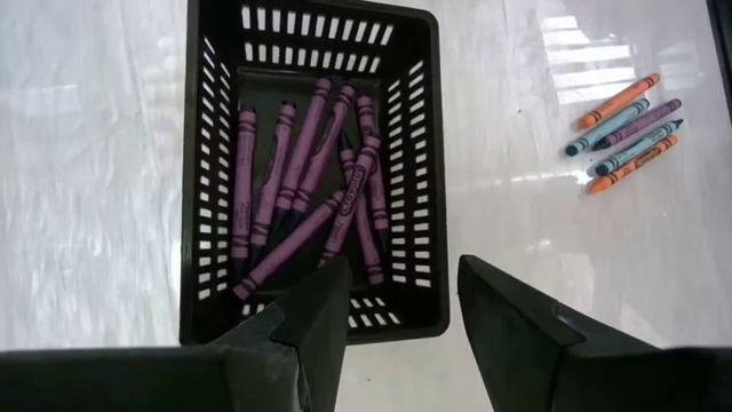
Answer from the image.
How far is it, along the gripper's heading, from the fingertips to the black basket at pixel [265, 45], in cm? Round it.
11
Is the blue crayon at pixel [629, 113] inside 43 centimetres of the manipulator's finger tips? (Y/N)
Y
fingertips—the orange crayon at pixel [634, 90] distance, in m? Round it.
0.27
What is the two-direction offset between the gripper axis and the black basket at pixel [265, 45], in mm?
64 left, 70 up
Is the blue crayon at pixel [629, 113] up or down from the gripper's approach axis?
up
